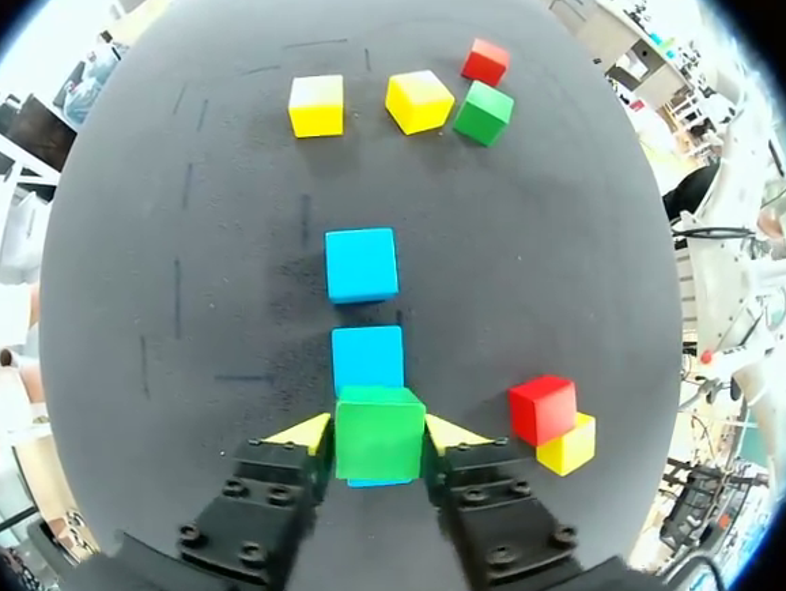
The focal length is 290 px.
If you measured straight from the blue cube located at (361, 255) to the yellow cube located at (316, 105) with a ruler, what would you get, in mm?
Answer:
They're about 95 millimetres apart.
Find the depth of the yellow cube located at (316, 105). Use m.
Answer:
0.129 metres, roughly.
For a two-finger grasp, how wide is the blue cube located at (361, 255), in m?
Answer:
My estimate is 0.030 metres.
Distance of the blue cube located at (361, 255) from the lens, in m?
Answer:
Roughly 0.124 metres.
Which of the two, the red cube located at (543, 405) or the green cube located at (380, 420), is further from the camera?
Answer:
The red cube is the farther one.
